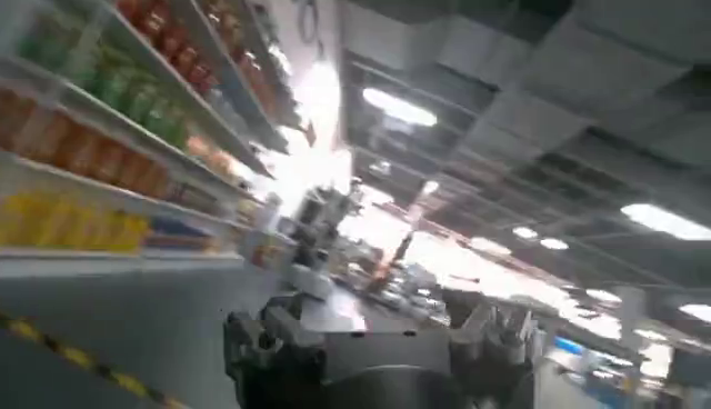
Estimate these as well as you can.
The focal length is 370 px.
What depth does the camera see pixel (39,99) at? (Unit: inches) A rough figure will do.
I'd estimate 50 inches.
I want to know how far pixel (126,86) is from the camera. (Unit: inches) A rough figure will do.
The camera is 62 inches from pixel (126,86).
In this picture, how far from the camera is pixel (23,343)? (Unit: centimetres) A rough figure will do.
It's 97 centimetres away.
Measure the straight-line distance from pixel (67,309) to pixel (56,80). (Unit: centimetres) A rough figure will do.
That's roughly 79 centimetres.
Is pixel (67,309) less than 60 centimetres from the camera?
No.
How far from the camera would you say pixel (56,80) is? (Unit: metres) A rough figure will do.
1.24 metres or so.
